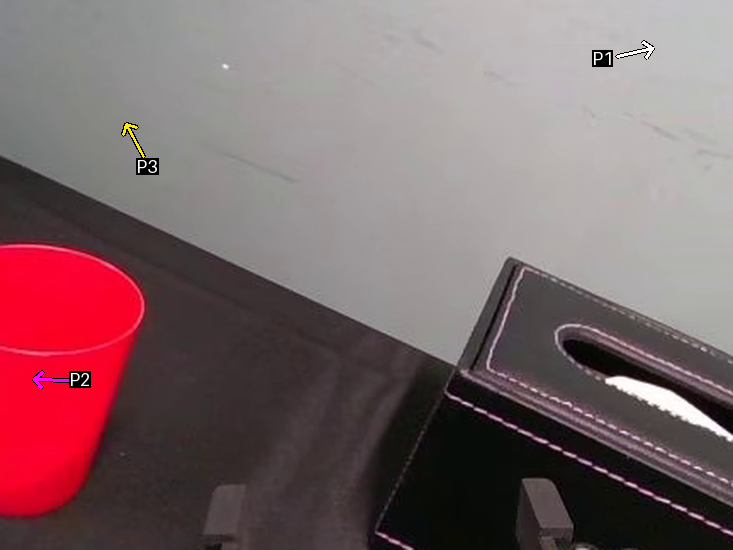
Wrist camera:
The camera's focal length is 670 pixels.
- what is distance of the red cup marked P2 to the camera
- about 190 millimetres
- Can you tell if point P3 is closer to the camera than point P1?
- no
